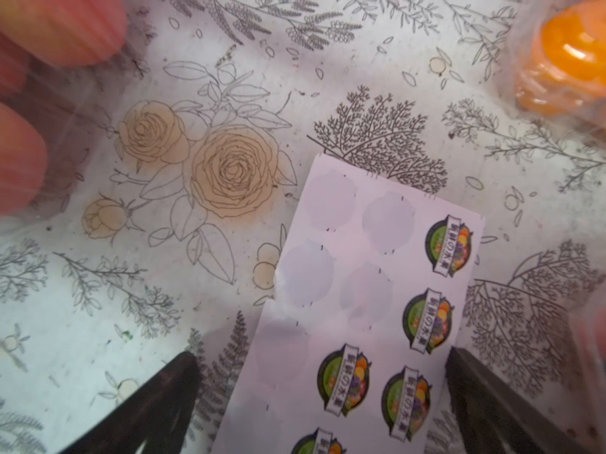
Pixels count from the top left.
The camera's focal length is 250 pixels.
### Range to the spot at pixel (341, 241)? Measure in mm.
105

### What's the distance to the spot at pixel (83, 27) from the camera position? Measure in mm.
95

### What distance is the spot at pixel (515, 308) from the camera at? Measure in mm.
96

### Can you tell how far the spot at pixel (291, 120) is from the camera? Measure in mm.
112

